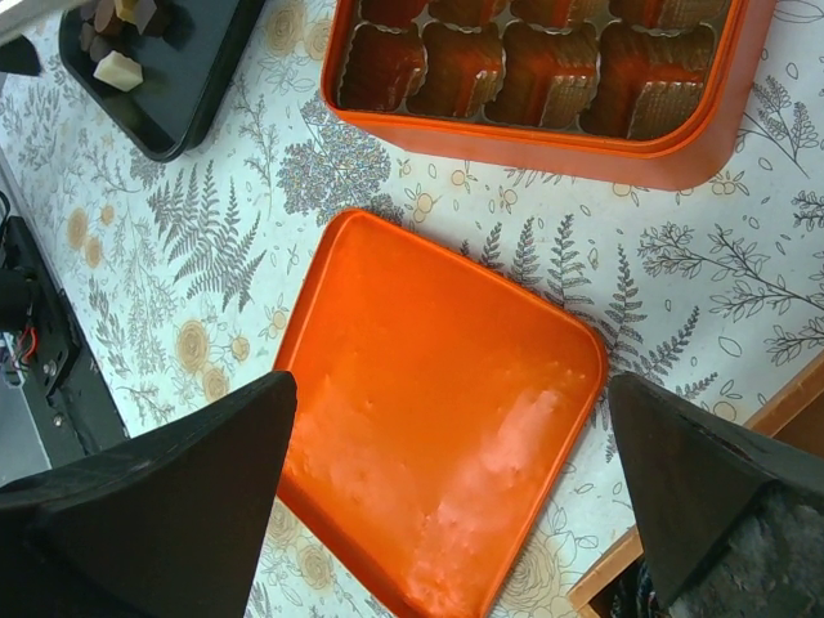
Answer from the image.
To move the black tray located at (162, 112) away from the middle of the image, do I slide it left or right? left
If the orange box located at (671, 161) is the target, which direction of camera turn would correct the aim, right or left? right
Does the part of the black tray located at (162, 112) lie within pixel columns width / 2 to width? no
